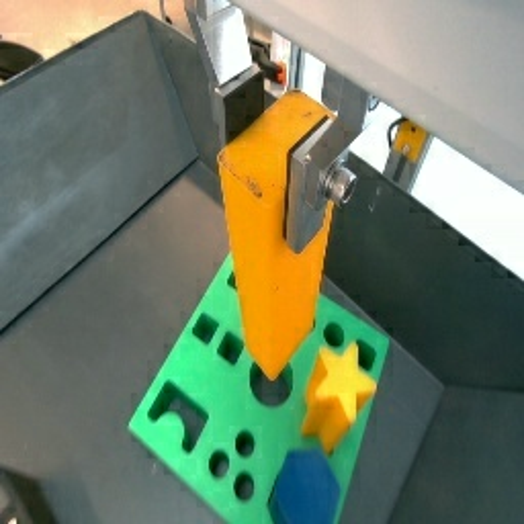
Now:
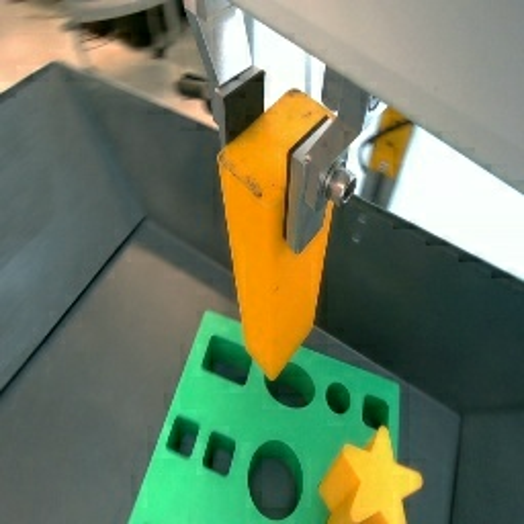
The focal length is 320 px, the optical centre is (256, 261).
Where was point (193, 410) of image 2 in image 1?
[215, 311]
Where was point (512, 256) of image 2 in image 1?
[517, 256]
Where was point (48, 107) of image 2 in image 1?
[132, 49]
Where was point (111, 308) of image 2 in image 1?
[162, 224]
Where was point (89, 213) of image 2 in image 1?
[153, 144]
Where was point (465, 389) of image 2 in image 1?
[451, 362]
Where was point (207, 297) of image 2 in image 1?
hidden
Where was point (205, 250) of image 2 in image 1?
hidden
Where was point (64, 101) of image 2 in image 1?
[145, 46]
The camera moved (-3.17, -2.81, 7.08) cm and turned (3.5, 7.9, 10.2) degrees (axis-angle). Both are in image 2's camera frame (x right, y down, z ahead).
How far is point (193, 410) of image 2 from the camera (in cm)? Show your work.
Same point in image 1: (215, 311)
Lens distortion: small, but non-square pixels can throw off triangulation
Estimated depth ~ 33.0 cm
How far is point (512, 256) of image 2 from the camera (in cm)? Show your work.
Same point in image 1: (517, 256)
Lens distortion: small
Corrected for the turn = (517, 256) rotated by (-3.5, -7.9, -10.2) degrees = (447, 237)
Disparity in x = 447 - 512 = -65 px
Pixels from centre = 447 - 256 = 191 px
Depth = (focal length * move right - pixels from centre * move ahead) / disparity = (320 * (-3.17) - 191 * 7.08) / (-65) = (-1014.4 - 1352.28) / (-65) = -2366.68 / (-65) = 36.4 cm
